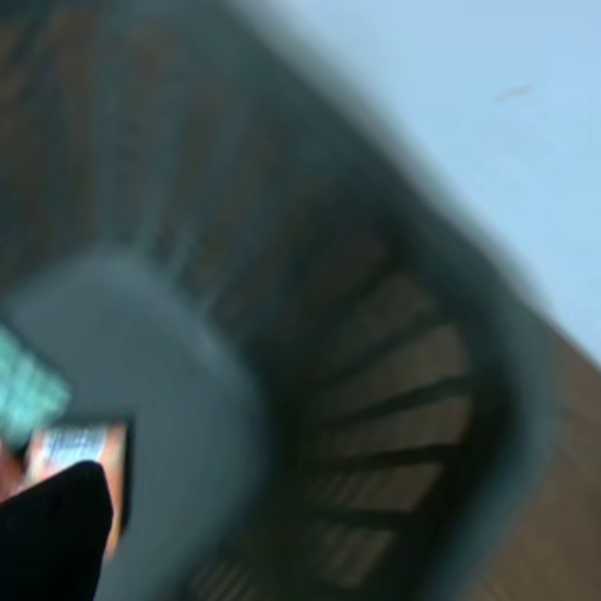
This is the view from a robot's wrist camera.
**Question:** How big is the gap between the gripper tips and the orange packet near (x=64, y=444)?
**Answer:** 31.5 cm.

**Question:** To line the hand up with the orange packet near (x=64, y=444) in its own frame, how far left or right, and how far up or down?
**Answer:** Left 18.9 cm; down 16.0 cm.

